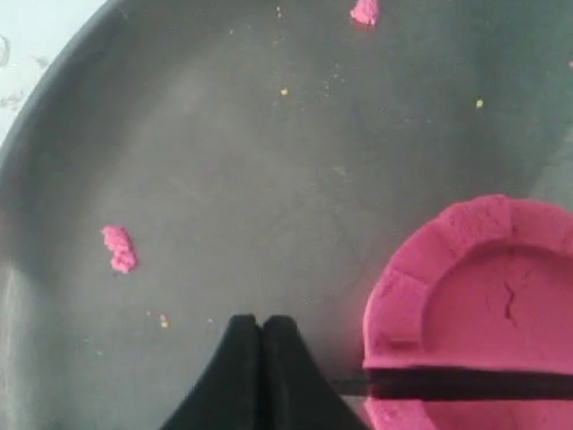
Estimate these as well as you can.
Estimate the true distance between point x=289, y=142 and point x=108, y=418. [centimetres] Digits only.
9.2
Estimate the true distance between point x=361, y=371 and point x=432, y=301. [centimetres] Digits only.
2.7
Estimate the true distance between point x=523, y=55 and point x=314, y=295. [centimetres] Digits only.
9.4
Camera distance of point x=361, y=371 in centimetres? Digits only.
15.3
